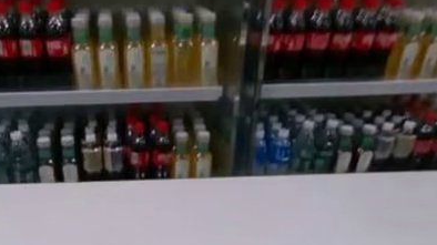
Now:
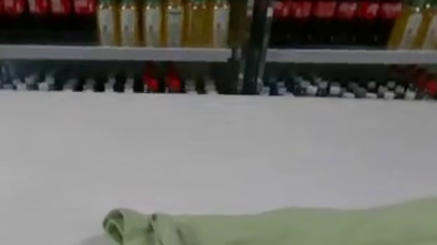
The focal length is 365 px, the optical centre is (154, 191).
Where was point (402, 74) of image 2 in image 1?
[398, 102]
